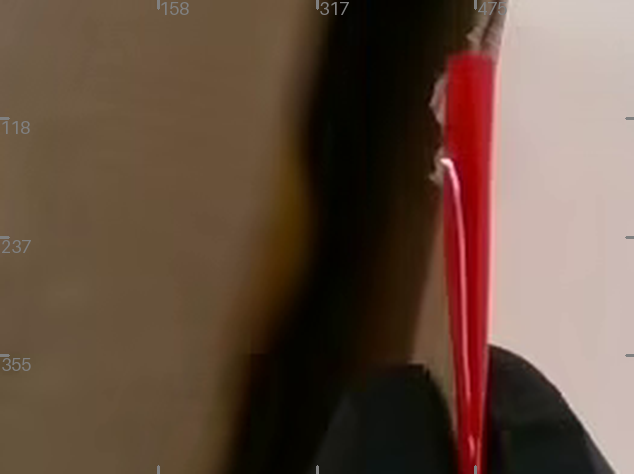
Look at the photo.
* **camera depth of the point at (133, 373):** 102 mm.
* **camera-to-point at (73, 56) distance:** 107 mm.
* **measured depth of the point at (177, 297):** 103 mm.
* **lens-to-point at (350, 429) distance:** 72 mm.
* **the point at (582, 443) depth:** 68 mm.
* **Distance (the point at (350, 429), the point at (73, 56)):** 57 mm.
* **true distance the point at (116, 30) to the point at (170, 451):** 46 mm.
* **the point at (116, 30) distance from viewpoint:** 107 mm.
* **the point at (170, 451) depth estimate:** 101 mm.
